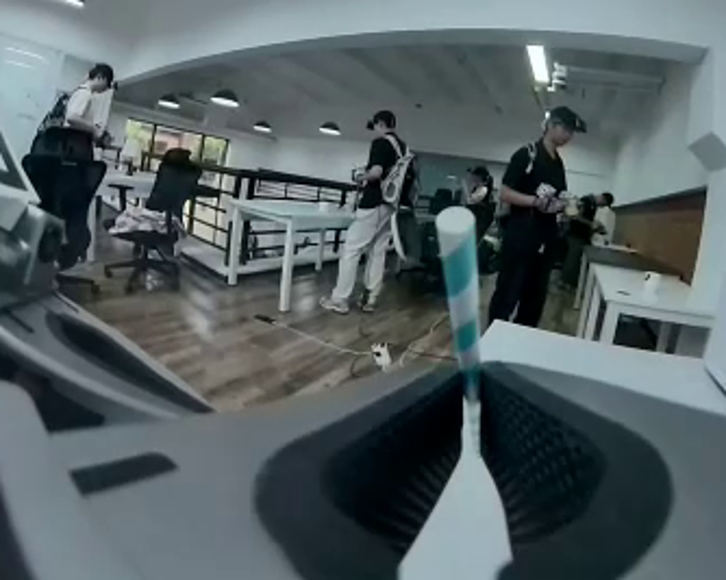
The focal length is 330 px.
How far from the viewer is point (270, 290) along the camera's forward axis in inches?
121.56

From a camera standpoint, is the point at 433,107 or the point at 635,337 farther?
the point at 433,107

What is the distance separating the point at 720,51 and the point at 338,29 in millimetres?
2542

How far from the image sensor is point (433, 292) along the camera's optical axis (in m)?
3.58

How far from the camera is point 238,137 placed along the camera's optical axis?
16.499ft

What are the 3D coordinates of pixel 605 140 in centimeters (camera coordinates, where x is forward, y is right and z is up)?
(394.3, 386.6, 232.3)

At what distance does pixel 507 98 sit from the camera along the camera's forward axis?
12.347ft

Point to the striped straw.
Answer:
[461,266]

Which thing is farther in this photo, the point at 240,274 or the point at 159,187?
the point at 240,274

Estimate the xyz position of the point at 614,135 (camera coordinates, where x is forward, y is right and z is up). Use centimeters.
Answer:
(383.5, 398.6, 237.5)

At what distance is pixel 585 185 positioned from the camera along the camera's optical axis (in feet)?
14.18

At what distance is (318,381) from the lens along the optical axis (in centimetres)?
184.0

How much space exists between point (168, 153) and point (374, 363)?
245.9 centimetres

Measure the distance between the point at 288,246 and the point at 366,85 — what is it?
3.16 m

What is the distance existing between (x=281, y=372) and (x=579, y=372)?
5.209 feet

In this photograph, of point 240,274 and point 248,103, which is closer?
point 240,274

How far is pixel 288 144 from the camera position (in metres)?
4.77

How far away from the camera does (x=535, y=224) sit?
5.671ft
